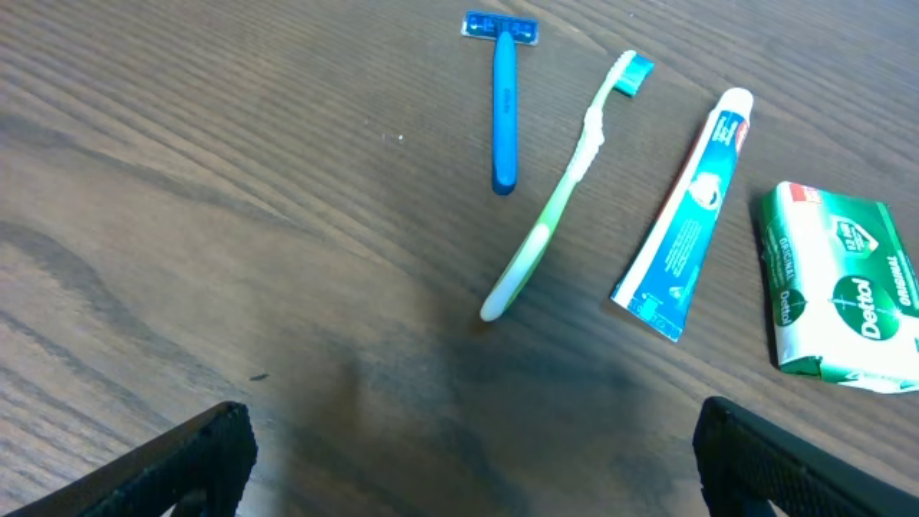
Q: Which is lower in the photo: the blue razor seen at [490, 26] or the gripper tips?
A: the gripper tips
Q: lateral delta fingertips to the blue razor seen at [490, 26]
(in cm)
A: 1.5 to the right
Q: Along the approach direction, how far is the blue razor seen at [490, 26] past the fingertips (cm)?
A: 21.5
